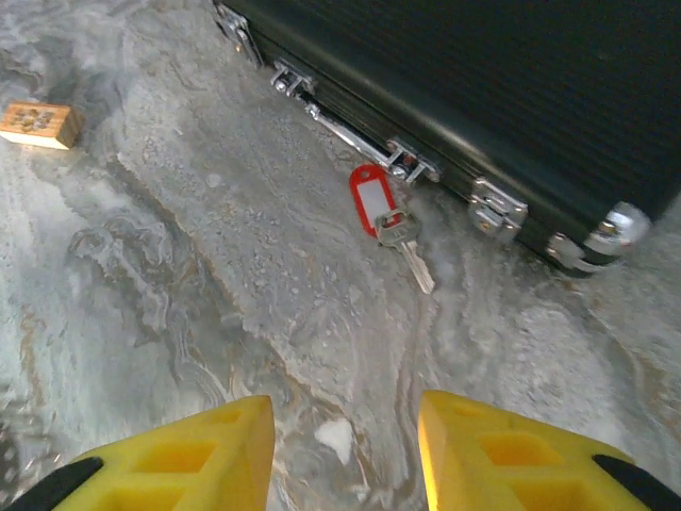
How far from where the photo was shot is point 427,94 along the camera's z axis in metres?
0.189

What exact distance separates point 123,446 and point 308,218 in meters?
0.196

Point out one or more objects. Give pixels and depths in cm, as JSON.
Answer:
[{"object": "red plastic tag", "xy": [380, 204], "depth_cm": 24.7}]

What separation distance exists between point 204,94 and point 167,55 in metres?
0.058

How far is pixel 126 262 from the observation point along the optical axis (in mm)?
273

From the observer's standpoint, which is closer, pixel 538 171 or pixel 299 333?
pixel 538 171

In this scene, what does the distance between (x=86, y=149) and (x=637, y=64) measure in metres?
0.348

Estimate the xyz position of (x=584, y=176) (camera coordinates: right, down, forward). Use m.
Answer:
(0.096, -0.032, 0.163)

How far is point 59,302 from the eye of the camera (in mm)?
273

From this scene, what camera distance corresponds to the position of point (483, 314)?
0.218m

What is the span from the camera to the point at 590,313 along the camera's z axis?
0.208m

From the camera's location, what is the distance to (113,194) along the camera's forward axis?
0.293 metres

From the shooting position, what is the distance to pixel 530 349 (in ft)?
0.683

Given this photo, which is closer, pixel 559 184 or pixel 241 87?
pixel 559 184

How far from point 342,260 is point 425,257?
4.8 centimetres

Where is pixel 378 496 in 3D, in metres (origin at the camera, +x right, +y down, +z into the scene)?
(0.018, 0.117, 0.201)

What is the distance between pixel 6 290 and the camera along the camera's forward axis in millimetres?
285

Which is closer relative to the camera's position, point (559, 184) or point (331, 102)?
point (559, 184)
